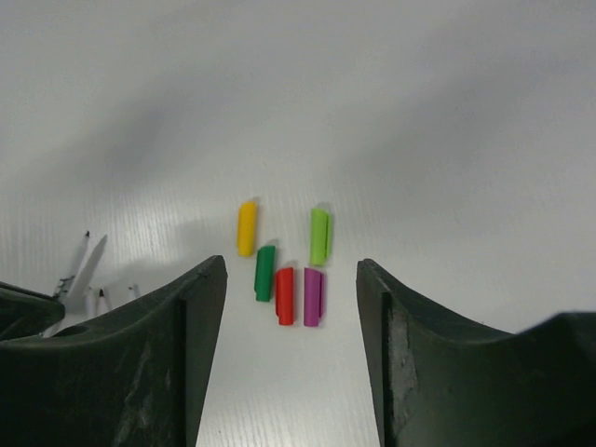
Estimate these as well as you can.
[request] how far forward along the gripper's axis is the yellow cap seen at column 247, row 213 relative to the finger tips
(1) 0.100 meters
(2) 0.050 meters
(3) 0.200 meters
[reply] (1) 0.100 meters
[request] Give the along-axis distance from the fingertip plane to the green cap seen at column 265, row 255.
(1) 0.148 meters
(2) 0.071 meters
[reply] (2) 0.071 meters
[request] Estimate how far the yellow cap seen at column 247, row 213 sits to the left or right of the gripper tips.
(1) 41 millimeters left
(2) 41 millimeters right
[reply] (1) 41 millimeters left
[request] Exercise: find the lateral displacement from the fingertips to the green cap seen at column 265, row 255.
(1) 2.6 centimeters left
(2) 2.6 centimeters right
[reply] (1) 2.6 centimeters left
